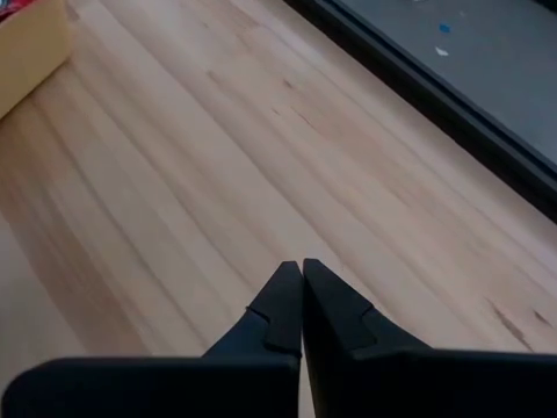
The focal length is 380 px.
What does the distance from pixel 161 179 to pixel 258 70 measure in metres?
0.12

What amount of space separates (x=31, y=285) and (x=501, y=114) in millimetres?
1692

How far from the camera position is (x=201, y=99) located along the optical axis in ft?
0.90

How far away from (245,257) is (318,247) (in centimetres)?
4.4

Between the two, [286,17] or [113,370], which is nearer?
[113,370]

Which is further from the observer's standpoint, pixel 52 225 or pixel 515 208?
pixel 515 208

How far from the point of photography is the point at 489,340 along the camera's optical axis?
0.705ft

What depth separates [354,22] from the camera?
1.025ft

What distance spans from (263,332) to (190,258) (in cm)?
15.9

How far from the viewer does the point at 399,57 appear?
297 mm

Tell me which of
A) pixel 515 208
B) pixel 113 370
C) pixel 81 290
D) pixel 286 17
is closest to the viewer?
pixel 113 370

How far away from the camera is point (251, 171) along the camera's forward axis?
250 mm

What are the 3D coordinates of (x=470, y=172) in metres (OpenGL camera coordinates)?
(0.133, 0.025, -0.272)

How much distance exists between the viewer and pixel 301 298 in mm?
81

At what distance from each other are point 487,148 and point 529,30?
196.8cm

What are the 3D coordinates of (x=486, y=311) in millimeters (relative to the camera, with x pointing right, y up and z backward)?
(119, -59, -223)

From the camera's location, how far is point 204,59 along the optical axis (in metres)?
0.29

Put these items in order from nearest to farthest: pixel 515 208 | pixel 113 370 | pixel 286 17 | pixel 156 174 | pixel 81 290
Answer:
pixel 113 370 → pixel 81 290 → pixel 156 174 → pixel 515 208 → pixel 286 17

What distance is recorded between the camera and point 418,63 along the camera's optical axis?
0.29 meters

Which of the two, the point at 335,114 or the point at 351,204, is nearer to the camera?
the point at 351,204

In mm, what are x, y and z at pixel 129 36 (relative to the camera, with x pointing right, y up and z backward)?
(-121, 139, -297)

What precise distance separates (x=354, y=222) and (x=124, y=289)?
0.467ft

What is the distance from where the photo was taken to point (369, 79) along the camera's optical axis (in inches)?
12.01
